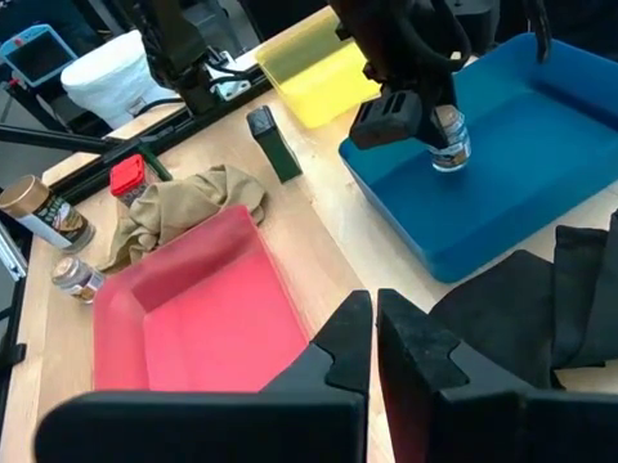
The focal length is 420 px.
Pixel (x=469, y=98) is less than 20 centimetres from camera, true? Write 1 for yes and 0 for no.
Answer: 0
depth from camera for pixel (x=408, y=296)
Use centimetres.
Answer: 38 centimetres
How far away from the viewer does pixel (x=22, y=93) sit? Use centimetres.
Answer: 242 centimetres
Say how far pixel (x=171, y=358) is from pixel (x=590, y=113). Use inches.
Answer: 20 inches
